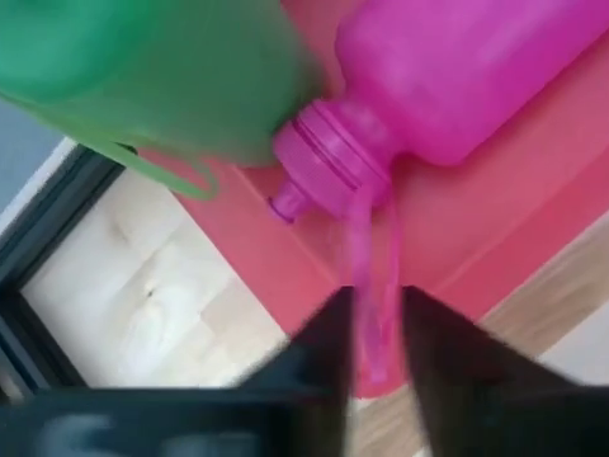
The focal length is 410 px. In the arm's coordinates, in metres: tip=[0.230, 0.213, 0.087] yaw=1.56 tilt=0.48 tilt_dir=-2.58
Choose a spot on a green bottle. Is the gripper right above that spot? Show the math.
Green bottle: pixel (179, 76)
Spot straight below the gripper: (418, 280)
Offset right in the image ~ -0.050 m
Offset up in the image ~ 0.059 m
Image right, in the arm's axes = (cos(yaw), sin(yaw)) = (cos(1.56), sin(1.56)) = (0.011, 1.000)
Image up, in the arm's axes = (-sin(yaw), cos(yaw)) = (-1.000, 0.011)
Move = offset right * image right + offset up * image up = -0.050 * (0.011, 1.000) + 0.059 * (-1.000, 0.011) = (-0.060, -0.049) m
Goal = tip + move = (0.230, 0.213) + (-0.060, -0.049) = (0.170, 0.164) m
Distance to move = sqrt((-0.060)**2 + (-0.049)**2) = 0.077 m
Lined up (within 0.02 m)? 0.077 >= 0.02, so no
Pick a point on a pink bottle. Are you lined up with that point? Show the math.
Pink bottle: pixel (449, 61)
Spot straight below the gripper: (418, 280)
Offset right in the image ~ 0.018 m
Offset up in the image ~ 0.077 m
Image right, in the arm's axes = (cos(yaw), sin(yaw)) = (cos(1.56), sin(1.56)) = (0.011, 1.000)
Image up, in the arm's axes = (-sin(yaw), cos(yaw)) = (-1.000, 0.011)
Move = offset right * image right + offset up * image up = 0.018 * (0.011, 1.000) + 0.077 * (-1.000, 0.011) = (-0.077, 0.019) m
Goal = tip + move = (0.230, 0.213) + (-0.077, 0.019) = (0.153, 0.232) m
Distance to move = sqrt((-0.077)**2 + 0.019**2) = 0.079 m
Lined up (within 0.02 m)? 0.079 >= 0.02, so no
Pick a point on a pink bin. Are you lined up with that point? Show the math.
Pink bin: pixel (495, 211)
Spot straight below the gripper: (418, 280)
Offset right in the image ~ 0.038 m
Offset up in the image ~ 0.033 m
Image right, in the arm's axes = (cos(yaw), sin(yaw)) = (cos(1.56), sin(1.56)) = (0.011, 1.000)
Image up, in the arm's axes = (-sin(yaw), cos(yaw)) = (-1.000, 0.011)
Move = offset right * image right + offset up * image up = 0.038 * (0.011, 1.000) + 0.033 * (-1.000, 0.011) = (-0.033, 0.038) m
Goal = tip + move = (0.230, 0.213) + (-0.033, 0.038) = (0.197, 0.251) m
Distance to move = sqrt((-0.033)**2 + 0.038**2) = 0.050 m
Lined up (within 0.02 m)? 0.050 >= 0.02, so no
